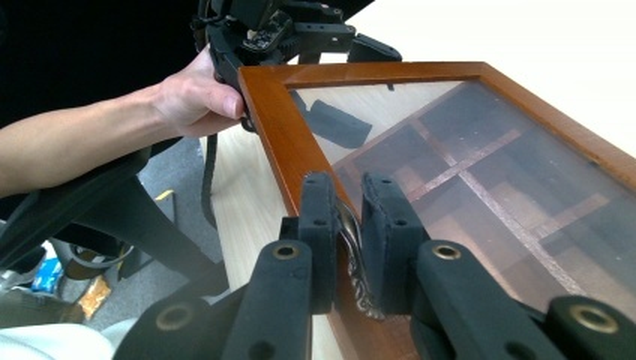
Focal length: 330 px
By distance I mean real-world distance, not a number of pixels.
- Distance (the point at (629,210), the point at (78,200)): 47.9cm
- Distance (the point at (207,200), the point at (54,288)): 180.5cm
- Distance (the point at (369,105), the point at (428,266)): 15.6cm
- depth to the point at (272,147): 16.8cm
- the point at (78,200) distance from lens: 36.7cm
- the point at (428,266) distance to camera: 7.0cm
